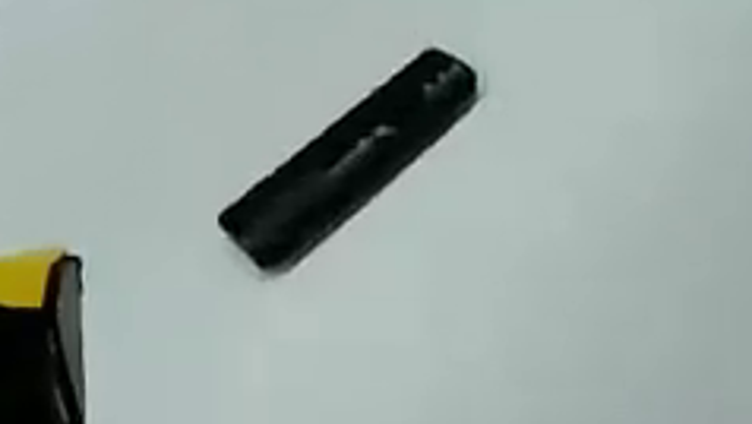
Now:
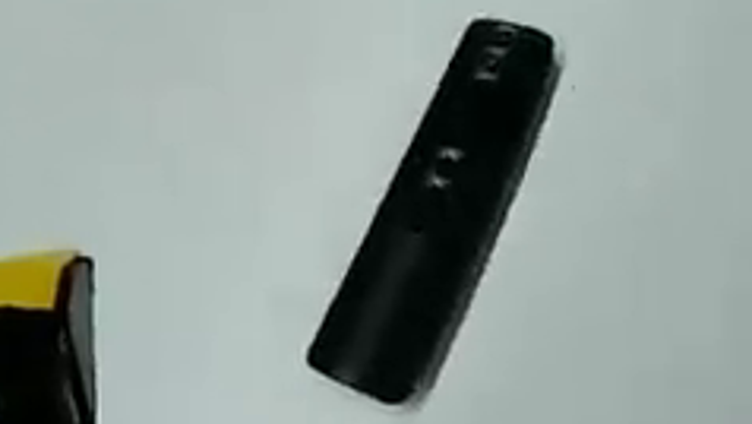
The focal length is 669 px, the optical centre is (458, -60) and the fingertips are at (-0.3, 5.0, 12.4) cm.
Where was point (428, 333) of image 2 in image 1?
[307, 232]
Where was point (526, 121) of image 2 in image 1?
[438, 123]
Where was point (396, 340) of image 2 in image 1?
[290, 234]
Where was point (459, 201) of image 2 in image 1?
[369, 159]
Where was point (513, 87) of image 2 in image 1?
[439, 98]
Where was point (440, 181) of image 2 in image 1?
[362, 143]
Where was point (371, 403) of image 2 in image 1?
[250, 265]
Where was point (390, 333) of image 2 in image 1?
[288, 229]
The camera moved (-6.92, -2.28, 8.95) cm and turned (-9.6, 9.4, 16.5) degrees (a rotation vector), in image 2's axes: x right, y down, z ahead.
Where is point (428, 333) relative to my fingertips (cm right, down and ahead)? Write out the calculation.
Match in image 1: (307, 232)
Lens distortion: too large to triangulate
Depth ≈ 18.8 cm
Right of the camera ≈ -1.0 cm
Down from the camera ≈ 12.6 cm
From the fingertips = (right, down, depth) − fingertips = (-1.0, 12.6, 18.8) − (-0.3, 5.0, 12.4) = (-0.7, 7.6, 6.4) cm
Between the fingers? no
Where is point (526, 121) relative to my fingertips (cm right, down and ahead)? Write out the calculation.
Match in image 1: (438, 123)
Lens distortion: small
With the camera's turn undone = (438, 123) rotated by (9.6, -9.4, -16.5) degrees = (367, 23)
Shift in x = 367 − 526 = -159 px
Pixels from centre = 367 − 458 = -91 px
Depth = (focal length × move right − pixels from centre × move ahead) / shift = (669 × (-6.92) − (-91) × 8.95) / (-159) = (-4629.48 − (-814.45)) / (-159) = -3815.03 / (-159) = 24.0 cm
Right of the camera ≈ 2.5 cm
Down from the camera ≈ 6.7 cm
From the fingertips = (right, down, depth) − fingertips = (2.5, 6.7, 24.0) − (-0.3, 5.0, 12.4) = (2.8, 1.7, 11.6) cm
Between the fingers? no
